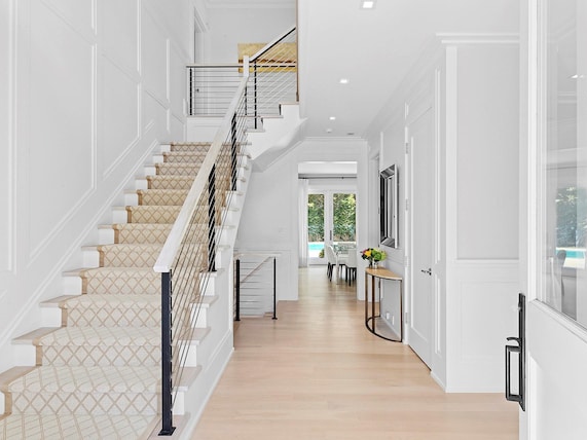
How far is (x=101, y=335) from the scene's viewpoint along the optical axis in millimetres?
2593

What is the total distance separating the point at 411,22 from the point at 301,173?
9.24 meters

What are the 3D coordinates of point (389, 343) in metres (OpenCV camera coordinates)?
(1.02, 1.33, 4.32)

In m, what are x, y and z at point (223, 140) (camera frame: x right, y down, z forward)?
(-0.56, -0.64, 3.27)

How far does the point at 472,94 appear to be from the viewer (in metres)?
3.10

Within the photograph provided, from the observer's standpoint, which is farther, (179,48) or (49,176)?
(179,48)

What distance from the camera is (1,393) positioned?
7.28 ft

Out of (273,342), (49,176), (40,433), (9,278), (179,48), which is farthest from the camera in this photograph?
(179,48)

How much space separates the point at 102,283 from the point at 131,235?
616mm

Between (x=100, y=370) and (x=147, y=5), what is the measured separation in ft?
13.5

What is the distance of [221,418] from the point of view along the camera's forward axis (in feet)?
8.74

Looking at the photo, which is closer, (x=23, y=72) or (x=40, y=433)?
(x=40, y=433)

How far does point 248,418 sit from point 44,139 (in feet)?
7.85

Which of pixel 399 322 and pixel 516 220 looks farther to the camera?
pixel 399 322

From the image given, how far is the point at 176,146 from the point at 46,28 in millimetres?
2254

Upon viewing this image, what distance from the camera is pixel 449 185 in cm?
311

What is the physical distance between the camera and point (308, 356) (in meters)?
3.92

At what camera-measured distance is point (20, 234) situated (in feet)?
8.44

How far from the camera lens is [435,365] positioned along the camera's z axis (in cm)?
334

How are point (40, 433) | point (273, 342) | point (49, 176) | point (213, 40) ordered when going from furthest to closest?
point (213, 40)
point (273, 342)
point (49, 176)
point (40, 433)

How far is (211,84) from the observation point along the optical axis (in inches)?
276

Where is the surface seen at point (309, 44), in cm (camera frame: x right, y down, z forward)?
(13, -139, 320)

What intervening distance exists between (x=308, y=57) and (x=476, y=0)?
1348 millimetres
